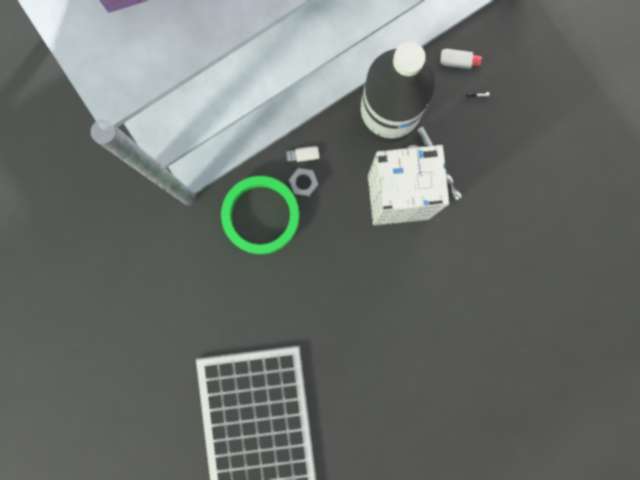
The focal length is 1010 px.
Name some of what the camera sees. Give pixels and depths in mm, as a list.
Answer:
- box [408,184]: 1077 mm
- bottle [396,93]: 1069 mm

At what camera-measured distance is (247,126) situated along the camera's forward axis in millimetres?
1280

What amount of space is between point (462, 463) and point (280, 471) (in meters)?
0.229

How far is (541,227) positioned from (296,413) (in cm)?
38.9

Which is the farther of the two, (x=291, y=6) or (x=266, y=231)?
(x=266, y=231)

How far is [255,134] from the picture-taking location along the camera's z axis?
1279 millimetres

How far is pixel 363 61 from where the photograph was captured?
1.284 meters

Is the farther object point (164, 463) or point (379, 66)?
point (164, 463)

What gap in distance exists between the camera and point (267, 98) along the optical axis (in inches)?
40.62

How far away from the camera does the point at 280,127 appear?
1279 mm

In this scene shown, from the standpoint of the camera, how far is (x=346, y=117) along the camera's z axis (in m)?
1.293

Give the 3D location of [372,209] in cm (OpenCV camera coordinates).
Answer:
(6.6, -3.8, 126.9)

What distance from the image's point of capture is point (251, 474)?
1250 millimetres

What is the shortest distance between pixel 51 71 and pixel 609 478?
2.877 ft

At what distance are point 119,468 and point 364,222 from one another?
43.7 centimetres

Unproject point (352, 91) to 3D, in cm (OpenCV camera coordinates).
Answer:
(4.2, -19.0, 129.1)

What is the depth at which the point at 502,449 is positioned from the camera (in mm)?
1268

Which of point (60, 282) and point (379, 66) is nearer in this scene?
point (379, 66)
